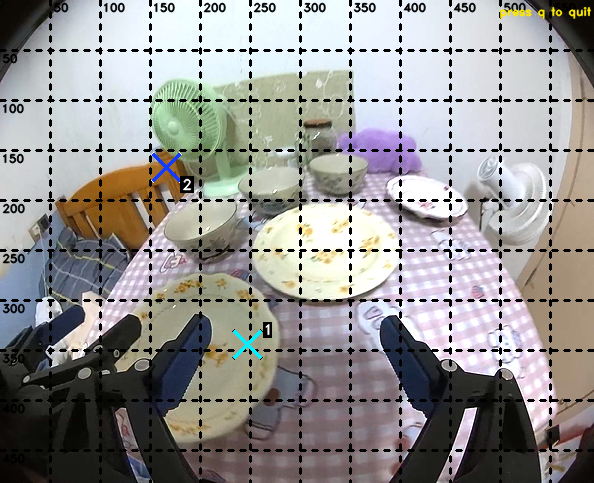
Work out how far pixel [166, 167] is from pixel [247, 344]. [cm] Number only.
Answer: 67
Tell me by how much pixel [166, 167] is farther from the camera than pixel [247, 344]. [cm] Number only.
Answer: 40
